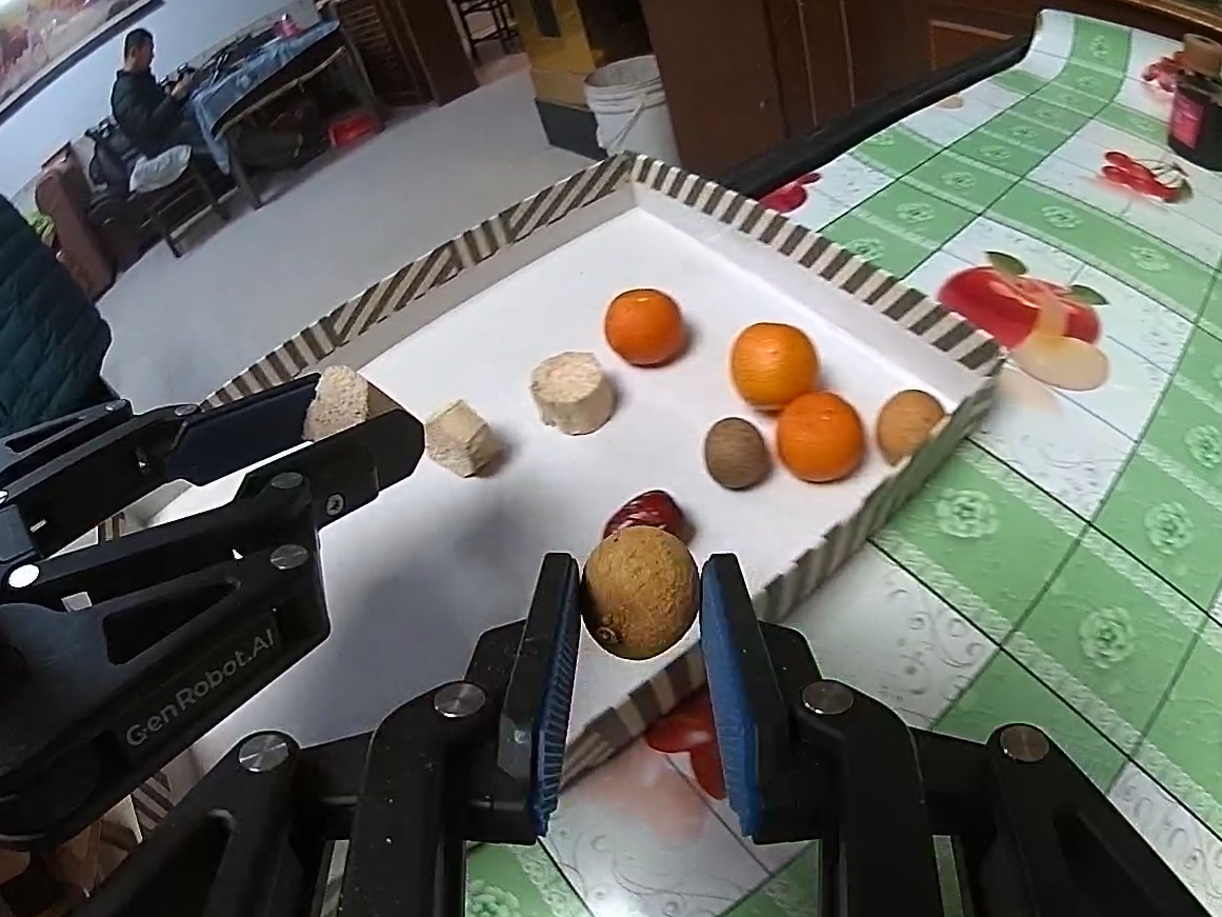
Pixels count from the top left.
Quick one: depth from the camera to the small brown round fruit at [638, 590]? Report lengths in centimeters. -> 11.2
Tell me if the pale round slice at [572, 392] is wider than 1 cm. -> yes
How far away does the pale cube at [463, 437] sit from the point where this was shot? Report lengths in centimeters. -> 23.4
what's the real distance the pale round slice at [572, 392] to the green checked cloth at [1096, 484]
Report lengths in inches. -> 8.0
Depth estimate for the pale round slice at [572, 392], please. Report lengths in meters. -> 0.246
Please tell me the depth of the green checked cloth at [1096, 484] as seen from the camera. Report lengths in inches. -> 7.6
